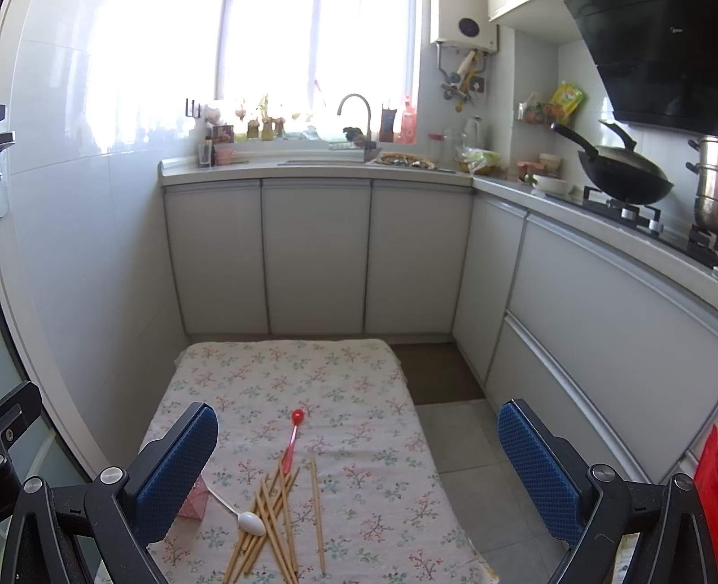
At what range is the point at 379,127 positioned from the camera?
57.69 inches

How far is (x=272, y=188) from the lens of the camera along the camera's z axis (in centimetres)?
108.2

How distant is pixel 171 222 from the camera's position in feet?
3.515

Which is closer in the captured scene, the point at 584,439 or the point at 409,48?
the point at 584,439

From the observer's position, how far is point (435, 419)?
3.482ft

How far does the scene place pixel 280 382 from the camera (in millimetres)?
694

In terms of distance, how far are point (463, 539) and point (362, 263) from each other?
1.035m

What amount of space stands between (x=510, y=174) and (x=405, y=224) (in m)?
0.676

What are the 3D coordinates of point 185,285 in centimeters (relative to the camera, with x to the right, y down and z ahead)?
(-73.1, -7.0, 119.1)

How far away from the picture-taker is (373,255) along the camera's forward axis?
124.4 cm

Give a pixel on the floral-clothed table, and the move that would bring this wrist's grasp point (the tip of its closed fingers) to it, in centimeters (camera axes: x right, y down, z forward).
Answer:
(287, 386), offset (-16.2, 15.4, 55.5)

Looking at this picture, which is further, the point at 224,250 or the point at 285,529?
the point at 224,250

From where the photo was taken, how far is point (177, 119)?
0.934m

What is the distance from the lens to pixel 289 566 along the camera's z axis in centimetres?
32.7

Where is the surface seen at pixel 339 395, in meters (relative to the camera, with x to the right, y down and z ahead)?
(-0.043, 0.204, 0.672)

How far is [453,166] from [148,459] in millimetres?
1745

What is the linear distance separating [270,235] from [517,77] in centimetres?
145.7

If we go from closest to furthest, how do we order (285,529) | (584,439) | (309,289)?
(285,529) → (584,439) → (309,289)
